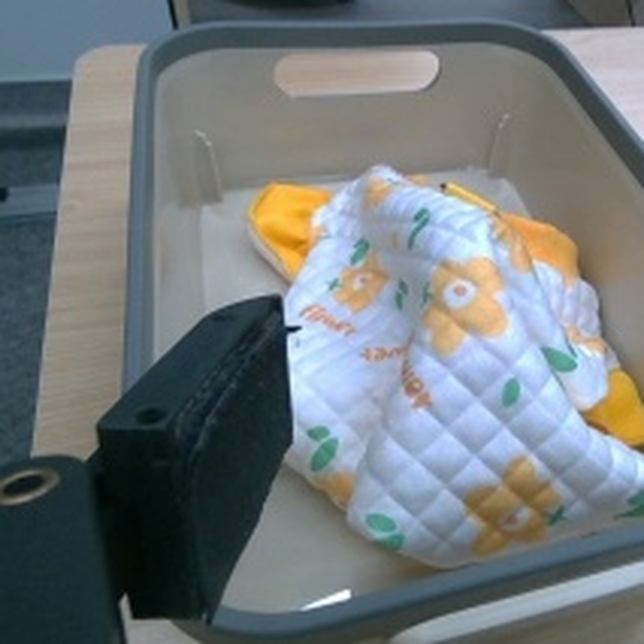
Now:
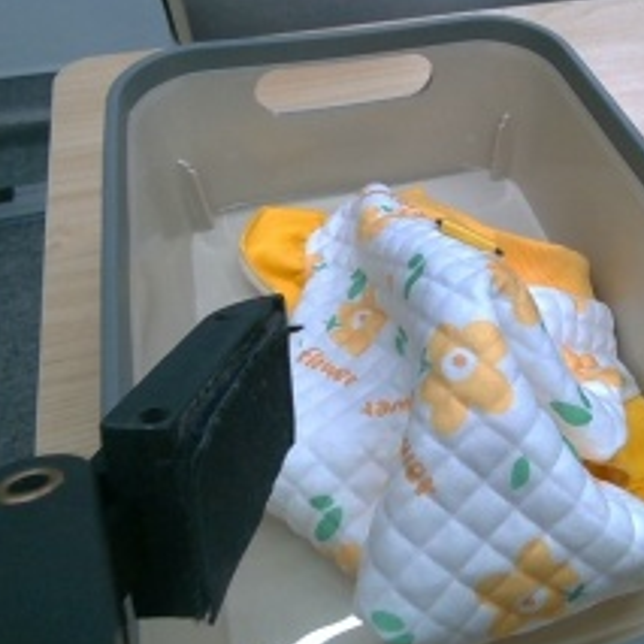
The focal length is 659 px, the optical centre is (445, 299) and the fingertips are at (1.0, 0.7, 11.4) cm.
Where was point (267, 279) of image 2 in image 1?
[273, 246]
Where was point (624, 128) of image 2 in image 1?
[621, 129]
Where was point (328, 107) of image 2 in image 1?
[340, 94]
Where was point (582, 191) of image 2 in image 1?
[574, 184]
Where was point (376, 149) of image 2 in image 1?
[381, 141]
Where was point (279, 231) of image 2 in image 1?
[286, 205]
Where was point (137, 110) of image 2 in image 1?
[165, 78]
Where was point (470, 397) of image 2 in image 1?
[468, 322]
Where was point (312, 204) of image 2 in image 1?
[318, 185]
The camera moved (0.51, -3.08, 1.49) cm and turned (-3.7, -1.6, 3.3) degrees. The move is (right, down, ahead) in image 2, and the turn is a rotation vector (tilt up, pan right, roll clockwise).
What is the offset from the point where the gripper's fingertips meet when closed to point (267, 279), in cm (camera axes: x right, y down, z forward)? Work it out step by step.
In image 1: (273, 246)
Lens distortion: small
Without the rotation = (273, 246) rotated by (3.7, 1.6, -3.3) degrees = (287, 213)
Disparity in y = 213 − 279 = -66 px
Pixels from centre = 213 − 299 = -86 px
Depth = (focal length × move down − pixels from centre × move ahead) ÷ disparity = (659 × (-3.08) − (-86) × 1.49) ÷ (-66) = (-2029.72 − (-128.14)) ÷ (-66) = -1901.58 ÷ (-66) = 28.8 cm
Right of the camera = (x − centre x) × depth ÷ focal length = (267 − 445) × 28.8 ÷ 659 = -7.8 cm
Down from the camera = (y − centre y) × depth ÷ focal length = (279 − 299) × 28.8 ÷ 659 = -0.9 cm
From the fingertips = (right, down, depth) − fingertips = (-7.8, -0.9, 28.8) − (1.0, 0.7, 11.4) = (-8.8, -1.6, 17.4) cm
Is that point where the fingertips would close? no
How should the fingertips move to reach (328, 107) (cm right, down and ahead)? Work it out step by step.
In image 1: (340, 94)
Lens distortion: small
Without the rotation = (340, 94) rotated by (3.7, 1.6, -3.3) degrees = (344, 53)
Disparity in y = 53 − 107 = -54 px
Pixels from centre = 53 − 299 = -246 px
Depth = (focal length × move down − pixels from centre × move ahead) ÷ disparity = (659 × (-3.08) − (-246) × 1.49) ÷ (-54) = (-2029.72 − (-366.54)) ÷ (-54) = -1663.18 ÷ (-54) = 30.8 cm
Right of the camera = (x − centre x) × depth ÷ focal length = (328 − 445) × 30.8 ÷ 659 = -5.5 cm
Down from the camera = (y − centre y) × depth ÷ focal length = (107 − 299) × 30.8 ÷ 659 = -9.0 cm
From the fingertips = (right, down, depth) − fingertips = (-5.5, -9.0, 30.8) − (1.0, 0.7, 11.4) = (-6.5, -9.7, 19.4) cm
Is that point where the fingertips would close? no
